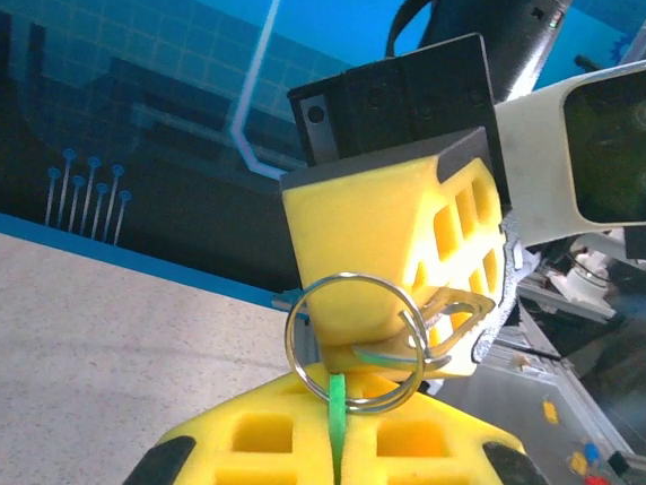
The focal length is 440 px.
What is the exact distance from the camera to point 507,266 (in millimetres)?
121

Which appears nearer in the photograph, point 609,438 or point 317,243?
point 317,243

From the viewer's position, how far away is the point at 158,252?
76.1cm

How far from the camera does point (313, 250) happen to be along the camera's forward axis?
0.281ft

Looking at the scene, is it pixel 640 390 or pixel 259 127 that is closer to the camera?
pixel 259 127

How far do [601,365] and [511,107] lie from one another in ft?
5.59

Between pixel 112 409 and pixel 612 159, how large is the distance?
52.2cm

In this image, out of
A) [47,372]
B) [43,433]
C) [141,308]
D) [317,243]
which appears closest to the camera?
[317,243]

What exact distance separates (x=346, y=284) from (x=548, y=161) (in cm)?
8.8

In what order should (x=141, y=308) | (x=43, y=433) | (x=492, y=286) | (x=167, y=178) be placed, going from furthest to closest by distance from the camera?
(x=167, y=178)
(x=141, y=308)
(x=43, y=433)
(x=492, y=286)

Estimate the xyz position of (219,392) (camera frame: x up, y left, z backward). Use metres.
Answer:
(-0.188, 0.129, -0.557)

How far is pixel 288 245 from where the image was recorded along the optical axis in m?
0.77

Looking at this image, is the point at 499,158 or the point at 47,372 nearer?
the point at 499,158

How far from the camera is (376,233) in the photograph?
0.08 meters

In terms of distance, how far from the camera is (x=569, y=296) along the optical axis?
1.26m

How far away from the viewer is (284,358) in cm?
65.3

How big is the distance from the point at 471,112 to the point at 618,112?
0.04 m

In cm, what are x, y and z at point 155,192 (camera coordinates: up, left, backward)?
(8.0, 27.0, -71.1)

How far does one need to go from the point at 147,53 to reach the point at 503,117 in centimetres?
61.0

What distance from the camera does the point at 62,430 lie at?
447 mm

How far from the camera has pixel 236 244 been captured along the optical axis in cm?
76.1

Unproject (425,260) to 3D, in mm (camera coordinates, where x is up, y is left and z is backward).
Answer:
(-3, -19, -81)

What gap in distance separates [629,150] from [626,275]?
1.45 m
